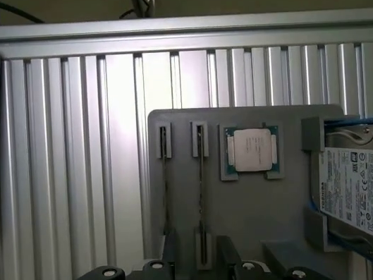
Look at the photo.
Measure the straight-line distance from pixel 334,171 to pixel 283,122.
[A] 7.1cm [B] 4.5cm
[A]
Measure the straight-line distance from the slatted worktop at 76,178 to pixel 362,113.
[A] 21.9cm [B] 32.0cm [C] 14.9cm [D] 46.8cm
[B]
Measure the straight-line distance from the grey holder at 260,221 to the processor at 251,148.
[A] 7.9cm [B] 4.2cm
[A]
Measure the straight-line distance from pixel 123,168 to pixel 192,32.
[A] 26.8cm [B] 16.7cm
[B]
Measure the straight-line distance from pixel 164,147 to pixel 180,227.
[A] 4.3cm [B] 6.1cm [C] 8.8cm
[C]
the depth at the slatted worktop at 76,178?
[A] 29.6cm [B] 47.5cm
[A]
